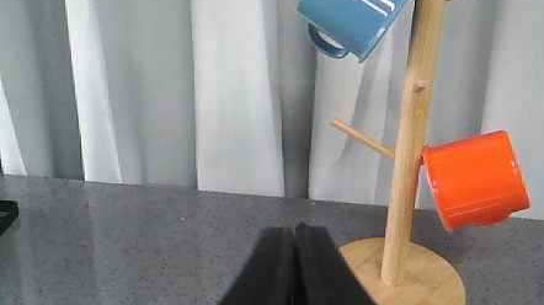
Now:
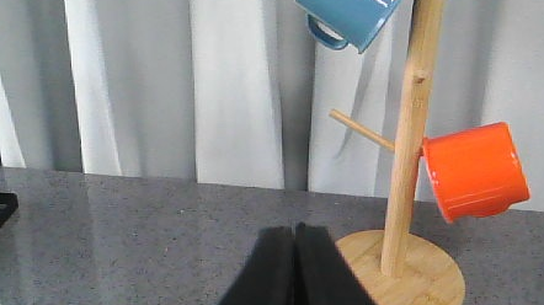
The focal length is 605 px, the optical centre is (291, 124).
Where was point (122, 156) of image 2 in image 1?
[123, 164]
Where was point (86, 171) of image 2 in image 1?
[87, 179]
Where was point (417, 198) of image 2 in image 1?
[418, 206]
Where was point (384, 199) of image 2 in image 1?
[385, 207]
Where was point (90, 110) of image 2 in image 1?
[91, 117]
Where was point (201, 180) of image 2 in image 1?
[201, 187]
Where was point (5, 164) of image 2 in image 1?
[6, 171]
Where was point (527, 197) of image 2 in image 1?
[527, 205]
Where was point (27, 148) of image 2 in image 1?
[28, 155]
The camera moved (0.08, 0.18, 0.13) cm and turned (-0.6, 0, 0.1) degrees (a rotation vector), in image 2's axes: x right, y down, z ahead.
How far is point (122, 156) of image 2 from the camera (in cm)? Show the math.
Same point in image 1: (123, 164)
Lens distortion: small
Corrected for the turn = (123, 164) rotated by (0.6, 0, -0.1) degrees = (123, 158)
Disparity in y = 158 - 156 = 2 px, too small to triangulate
Depth by eye ≈ 71.4 cm
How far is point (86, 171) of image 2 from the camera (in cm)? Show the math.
Same point in image 1: (87, 179)
Lens distortion: small
Corrected for the turn = (87, 179) rotated by (0.6, 0, -0.1) degrees = (87, 173)
Disparity in y = 173 - 171 = 2 px, too small to triangulate
Depth by eye ≈ 72.8 cm
